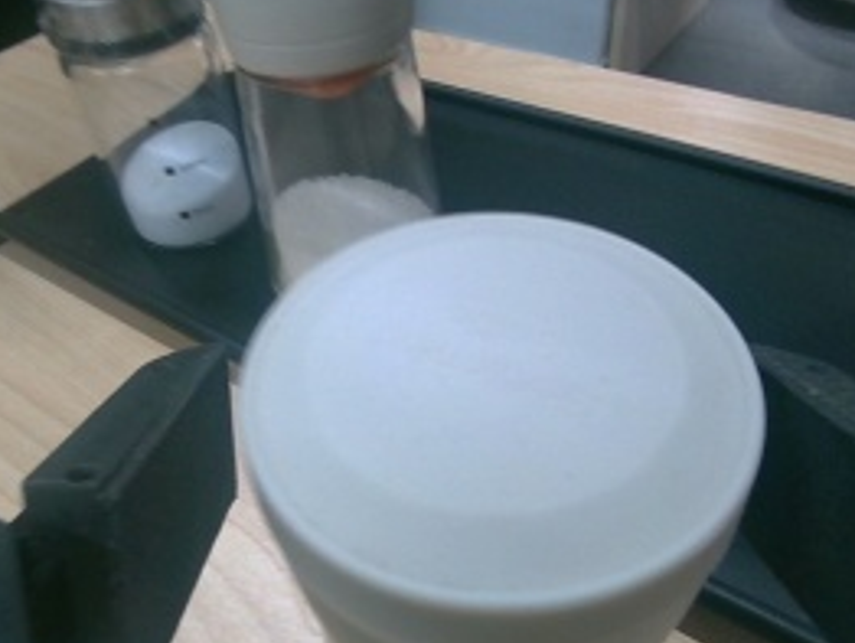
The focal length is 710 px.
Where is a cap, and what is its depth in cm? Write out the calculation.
Pixel: (504, 393)
Endpoints: (249, 471), (755, 471)
Apparent size = 755 - 249 = 506 px
Real size ≈ 5.0 cm
Distance = focal length × real size / apparent size = 710 × 5.0 / 506 = 7.0 cm
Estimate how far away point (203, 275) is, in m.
0.296
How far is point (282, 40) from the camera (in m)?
0.182
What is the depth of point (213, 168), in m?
0.287
